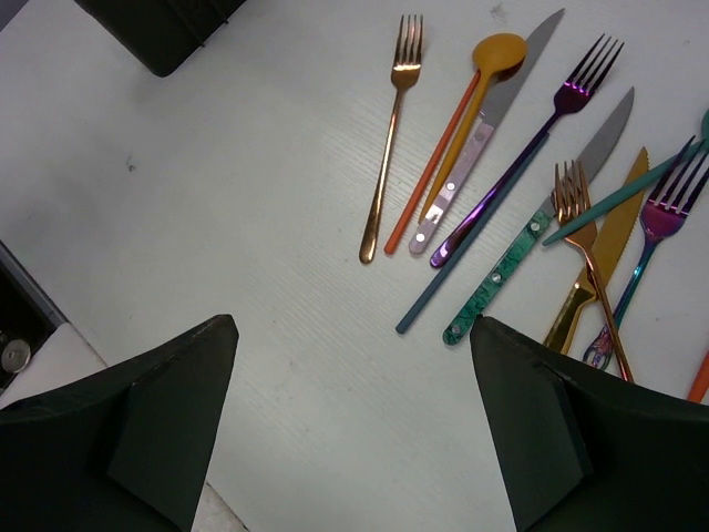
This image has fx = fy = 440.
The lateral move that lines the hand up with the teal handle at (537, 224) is 13 cm to the right.
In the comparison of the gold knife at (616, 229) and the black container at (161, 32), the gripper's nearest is the gold knife.
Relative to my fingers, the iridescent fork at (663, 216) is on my right.
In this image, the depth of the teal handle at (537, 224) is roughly 31 cm.
